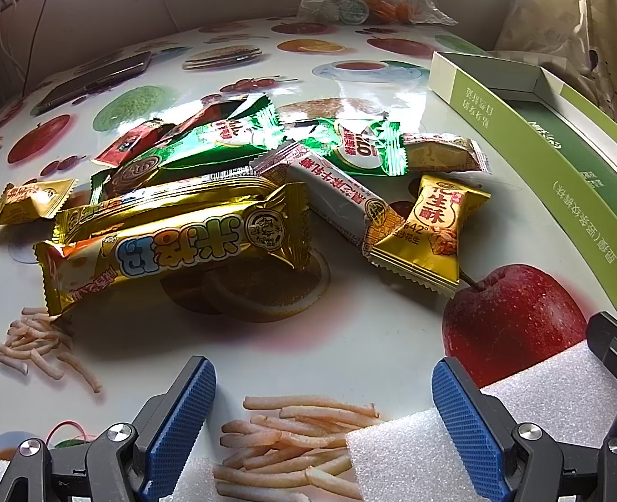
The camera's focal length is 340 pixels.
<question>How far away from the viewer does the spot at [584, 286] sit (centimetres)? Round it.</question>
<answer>Estimated at 14 centimetres.</answer>
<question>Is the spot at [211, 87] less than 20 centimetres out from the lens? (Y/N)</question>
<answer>N.</answer>
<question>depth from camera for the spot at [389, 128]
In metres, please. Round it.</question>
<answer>It's about 0.19 metres away.</answer>
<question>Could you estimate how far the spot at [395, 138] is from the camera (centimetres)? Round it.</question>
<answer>18 centimetres from the camera.</answer>
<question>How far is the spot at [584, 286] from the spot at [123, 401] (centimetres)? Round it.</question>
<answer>~23 centimetres</answer>
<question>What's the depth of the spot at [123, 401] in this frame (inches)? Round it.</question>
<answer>About 4 inches.</answer>
